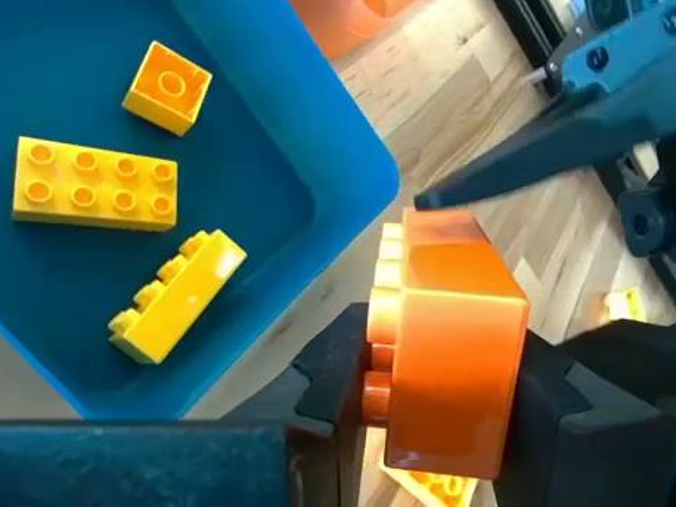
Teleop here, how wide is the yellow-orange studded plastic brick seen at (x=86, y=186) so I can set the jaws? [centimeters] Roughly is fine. About 3 centimeters.
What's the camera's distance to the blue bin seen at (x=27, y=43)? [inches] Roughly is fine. 9 inches, roughly.
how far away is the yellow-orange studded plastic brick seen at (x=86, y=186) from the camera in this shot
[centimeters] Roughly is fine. The yellow-orange studded plastic brick seen at (x=86, y=186) sits about 20 centimeters away.
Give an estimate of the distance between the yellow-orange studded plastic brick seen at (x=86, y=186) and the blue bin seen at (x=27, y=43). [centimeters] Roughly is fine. It comes to 8 centimeters.
